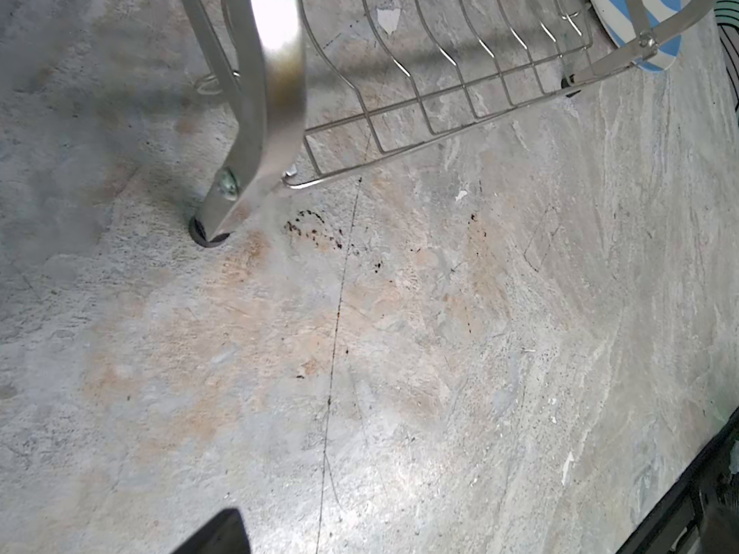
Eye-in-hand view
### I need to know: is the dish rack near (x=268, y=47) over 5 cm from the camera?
yes

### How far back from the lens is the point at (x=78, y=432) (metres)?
0.211 m, roughly.

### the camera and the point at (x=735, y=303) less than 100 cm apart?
yes

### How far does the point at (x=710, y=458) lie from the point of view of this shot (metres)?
Looks like 0.417 m.

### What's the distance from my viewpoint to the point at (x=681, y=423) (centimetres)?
The camera is 40.9 cm from the point at (x=681, y=423).

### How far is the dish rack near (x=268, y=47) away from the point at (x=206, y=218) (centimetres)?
I'd say 11.3 cm.

